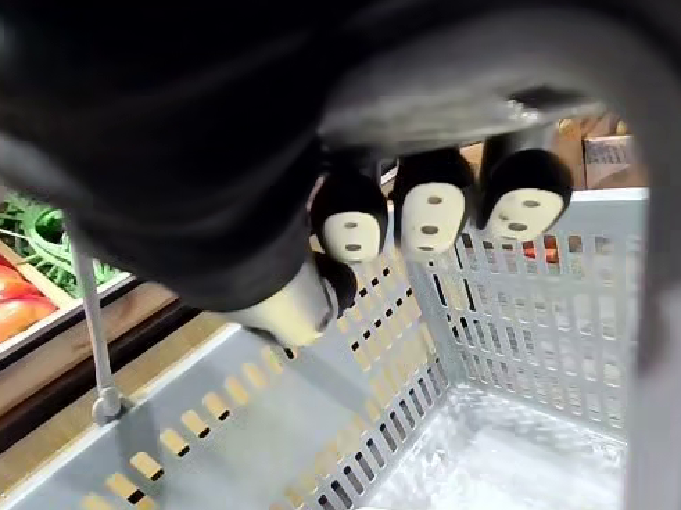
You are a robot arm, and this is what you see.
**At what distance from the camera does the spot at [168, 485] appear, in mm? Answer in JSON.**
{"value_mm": 228}

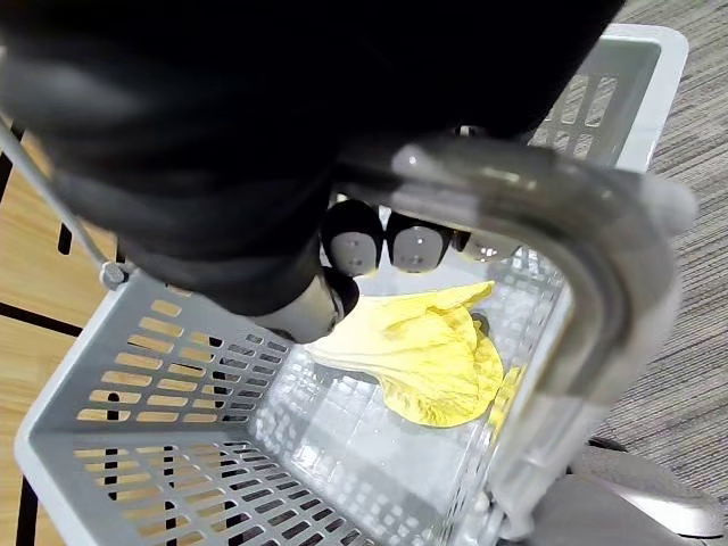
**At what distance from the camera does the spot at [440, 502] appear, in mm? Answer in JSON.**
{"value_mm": 294}

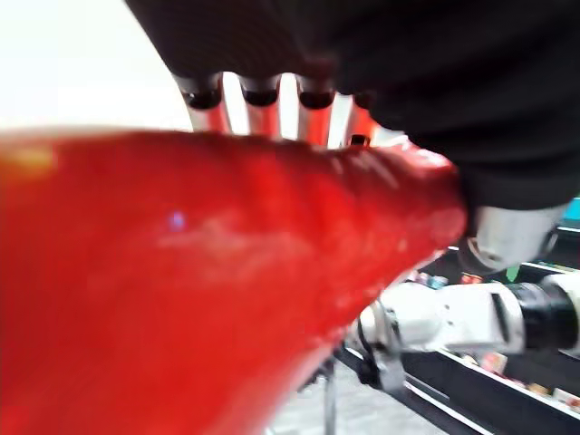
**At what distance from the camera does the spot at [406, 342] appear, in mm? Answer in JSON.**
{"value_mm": 253}

